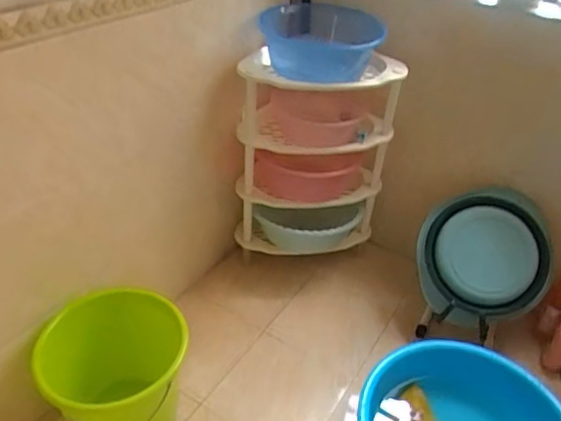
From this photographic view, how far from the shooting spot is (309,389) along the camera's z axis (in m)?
1.415

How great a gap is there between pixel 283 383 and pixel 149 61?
3.009 feet

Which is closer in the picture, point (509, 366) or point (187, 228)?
point (509, 366)

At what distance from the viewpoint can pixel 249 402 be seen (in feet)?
4.491

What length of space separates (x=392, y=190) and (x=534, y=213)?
0.589 metres

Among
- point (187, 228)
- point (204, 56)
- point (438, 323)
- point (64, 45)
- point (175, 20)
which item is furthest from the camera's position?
point (187, 228)

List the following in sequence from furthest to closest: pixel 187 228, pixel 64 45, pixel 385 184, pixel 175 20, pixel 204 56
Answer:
pixel 385 184 > pixel 187 228 > pixel 204 56 > pixel 175 20 > pixel 64 45

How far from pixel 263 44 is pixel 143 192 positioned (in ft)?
1.805

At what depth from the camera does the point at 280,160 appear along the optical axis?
4.994 ft

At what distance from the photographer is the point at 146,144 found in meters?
1.298

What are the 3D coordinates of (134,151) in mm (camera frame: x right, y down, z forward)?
(-360, -145, 1262)

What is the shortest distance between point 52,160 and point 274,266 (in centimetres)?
92.3

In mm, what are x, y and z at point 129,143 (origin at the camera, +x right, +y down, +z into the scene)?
(-366, -162, 1241)

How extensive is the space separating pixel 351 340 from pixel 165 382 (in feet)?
2.225

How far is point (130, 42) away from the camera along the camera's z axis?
1095 millimetres

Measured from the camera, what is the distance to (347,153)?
1.526 meters

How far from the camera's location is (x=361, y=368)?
147.9 cm

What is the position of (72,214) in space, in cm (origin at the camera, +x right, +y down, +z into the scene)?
(-47.9, 1.0, 117.8)

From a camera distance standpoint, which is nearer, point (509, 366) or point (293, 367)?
point (509, 366)

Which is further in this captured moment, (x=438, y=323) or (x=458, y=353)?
(x=438, y=323)

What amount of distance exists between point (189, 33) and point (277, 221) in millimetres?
627

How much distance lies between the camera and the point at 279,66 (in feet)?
5.118

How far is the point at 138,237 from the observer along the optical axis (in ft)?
4.763
